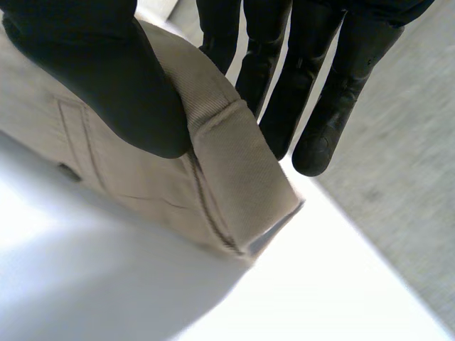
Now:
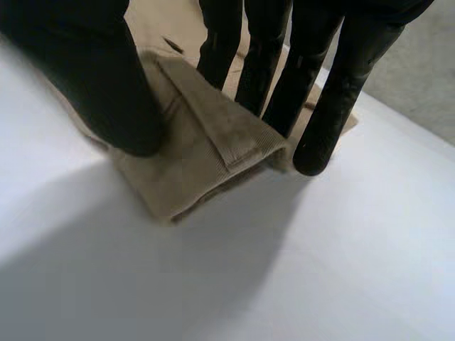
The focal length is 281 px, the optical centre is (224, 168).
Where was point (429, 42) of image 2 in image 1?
[452, 231]
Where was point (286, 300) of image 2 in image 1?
out of view
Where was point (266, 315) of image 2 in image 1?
out of view
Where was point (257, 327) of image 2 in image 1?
out of view
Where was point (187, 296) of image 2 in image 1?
out of view
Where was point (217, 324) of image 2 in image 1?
out of view
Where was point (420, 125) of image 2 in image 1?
[429, 309]
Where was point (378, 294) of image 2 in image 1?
out of view
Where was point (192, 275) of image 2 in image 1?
out of view
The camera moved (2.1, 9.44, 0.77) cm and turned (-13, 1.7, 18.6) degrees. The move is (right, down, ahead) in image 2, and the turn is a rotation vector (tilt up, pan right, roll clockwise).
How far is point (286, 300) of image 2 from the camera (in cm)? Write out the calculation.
Match in image 1: out of view, so can't triangulate
Depth by eye ≈ 11.2 cm
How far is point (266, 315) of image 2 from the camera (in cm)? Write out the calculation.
Match in image 1: out of view, so can't triangulate
Depth by eye ≈ 10.4 cm
